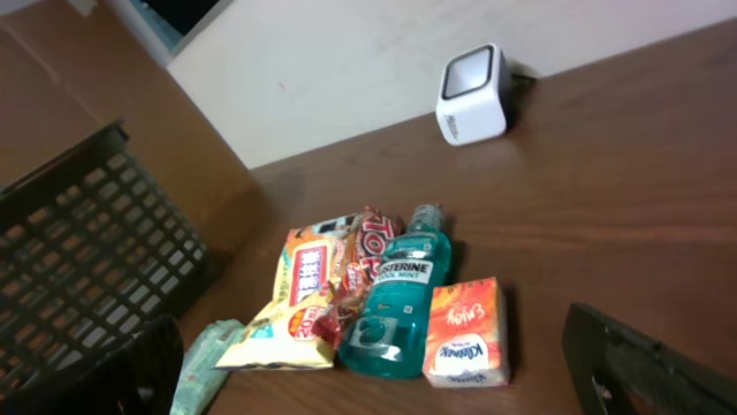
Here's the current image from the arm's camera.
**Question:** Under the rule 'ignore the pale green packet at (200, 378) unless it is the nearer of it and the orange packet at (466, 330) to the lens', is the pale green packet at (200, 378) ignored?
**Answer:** Yes.

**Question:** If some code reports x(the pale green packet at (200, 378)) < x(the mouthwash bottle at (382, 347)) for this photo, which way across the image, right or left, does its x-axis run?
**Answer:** Right.

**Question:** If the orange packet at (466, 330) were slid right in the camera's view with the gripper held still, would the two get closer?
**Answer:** No.

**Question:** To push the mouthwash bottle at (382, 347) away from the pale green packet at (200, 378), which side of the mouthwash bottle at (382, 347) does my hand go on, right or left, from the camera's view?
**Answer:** Left.

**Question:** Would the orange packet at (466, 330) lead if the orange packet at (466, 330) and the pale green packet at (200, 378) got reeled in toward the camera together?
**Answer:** Yes.

